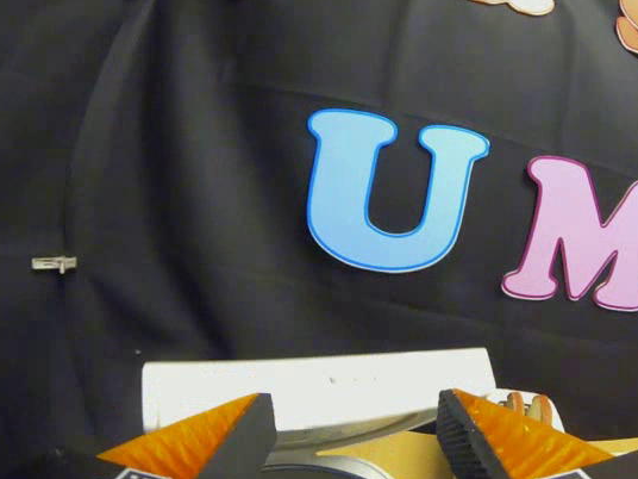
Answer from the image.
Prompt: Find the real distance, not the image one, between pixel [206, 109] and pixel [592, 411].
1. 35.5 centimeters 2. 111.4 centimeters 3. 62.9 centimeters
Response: 2. 111.4 centimeters

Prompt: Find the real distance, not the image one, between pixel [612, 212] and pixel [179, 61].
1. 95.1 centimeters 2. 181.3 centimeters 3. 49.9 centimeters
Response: 1. 95.1 centimeters

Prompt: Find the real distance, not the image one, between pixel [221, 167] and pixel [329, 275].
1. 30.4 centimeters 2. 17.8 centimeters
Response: 1. 30.4 centimeters

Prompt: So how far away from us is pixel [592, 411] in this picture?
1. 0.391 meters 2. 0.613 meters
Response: 2. 0.613 meters

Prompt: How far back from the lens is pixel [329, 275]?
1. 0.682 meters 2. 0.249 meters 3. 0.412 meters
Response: 1. 0.682 meters

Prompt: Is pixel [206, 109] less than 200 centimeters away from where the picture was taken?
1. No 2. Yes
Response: 2. Yes

